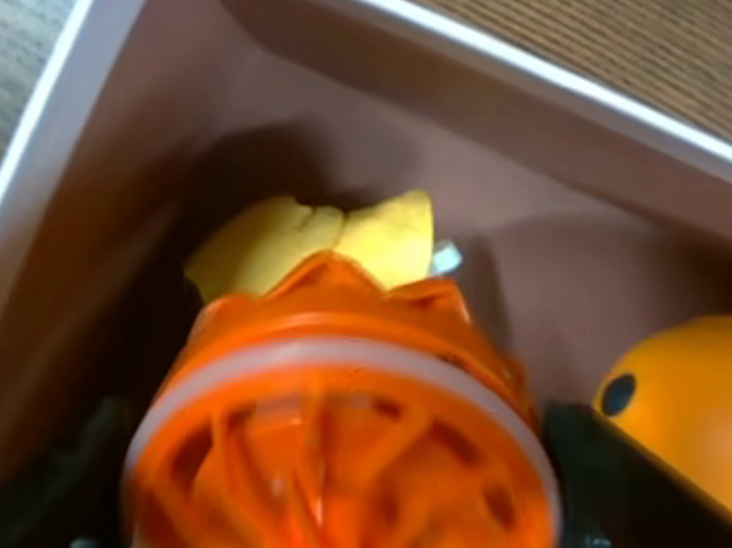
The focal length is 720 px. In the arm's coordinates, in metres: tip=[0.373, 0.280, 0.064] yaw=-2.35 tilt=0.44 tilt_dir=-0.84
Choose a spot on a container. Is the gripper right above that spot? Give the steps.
Container: at (253, 80)
Where the gripper would land: (354, 430)
Offset right in the picture ≈ -0.022 m
Offset up in the picture ≈ 0.055 m
Picture right, in the arm's axes = (cos(yaw), sin(yaw)) = (cos(-2.35), sin(-2.35)) = (-0.703, -0.711)
Picture up, in the arm's axes = (-sin(yaw), cos(yaw)) = (0.711, -0.703)
Move = offset right × picture right + offset up × picture up = -0.022 × (-0.703, -0.711) + 0.055 × (0.711, -0.703) = (0.055, -0.023) m
New position = tip + move = (0.373, 0.280) + (0.055, -0.023) = (0.428, 0.257) m
Distance to move = √(0.055² + (-0.023)²) = 0.060 m
Lined up (within 0.02 m)? 0.060 ≥ 0.02, so no
